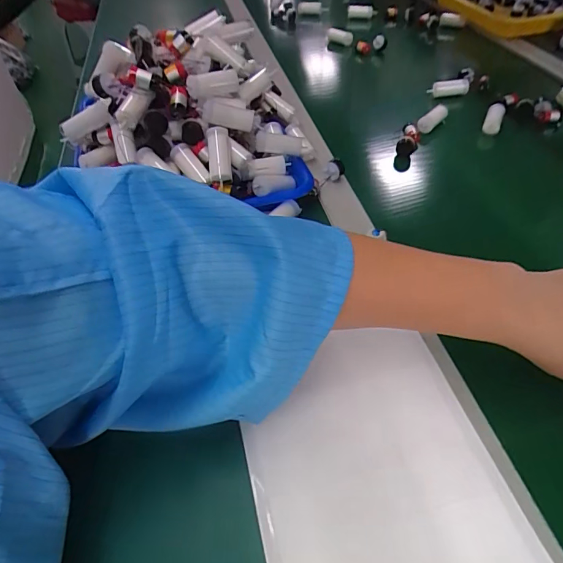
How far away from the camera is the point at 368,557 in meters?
0.234

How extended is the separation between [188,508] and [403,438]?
5.72 inches

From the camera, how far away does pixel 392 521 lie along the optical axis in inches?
9.60

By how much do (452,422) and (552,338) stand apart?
80mm

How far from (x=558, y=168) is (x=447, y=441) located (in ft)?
1.994

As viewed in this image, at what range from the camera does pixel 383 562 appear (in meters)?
0.232

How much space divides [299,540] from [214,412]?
9.0 cm

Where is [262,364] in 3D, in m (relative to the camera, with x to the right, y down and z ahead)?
(-0.011, 0.047, 0.232)

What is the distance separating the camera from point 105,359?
0.203 m

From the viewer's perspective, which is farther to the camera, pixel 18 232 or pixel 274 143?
pixel 274 143

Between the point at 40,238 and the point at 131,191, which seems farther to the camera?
the point at 131,191

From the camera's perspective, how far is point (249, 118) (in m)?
0.402

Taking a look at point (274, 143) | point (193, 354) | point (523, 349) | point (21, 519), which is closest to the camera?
point (21, 519)

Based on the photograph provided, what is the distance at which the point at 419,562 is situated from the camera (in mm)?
230

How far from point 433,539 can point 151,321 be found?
0.656 ft

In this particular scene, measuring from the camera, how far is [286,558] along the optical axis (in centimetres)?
23.8

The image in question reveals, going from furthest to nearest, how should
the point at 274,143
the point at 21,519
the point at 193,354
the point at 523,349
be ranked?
the point at 274,143 → the point at 523,349 → the point at 193,354 → the point at 21,519

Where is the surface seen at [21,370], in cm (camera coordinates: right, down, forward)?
(-11.4, 3.9, 18.2)

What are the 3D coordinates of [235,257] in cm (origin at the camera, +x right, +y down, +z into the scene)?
(-2.6, -1.4, 23.7)

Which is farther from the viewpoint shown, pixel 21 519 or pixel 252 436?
pixel 252 436

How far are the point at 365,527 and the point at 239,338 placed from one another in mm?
134

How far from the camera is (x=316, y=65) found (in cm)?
92.8

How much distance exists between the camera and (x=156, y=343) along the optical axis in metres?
0.215
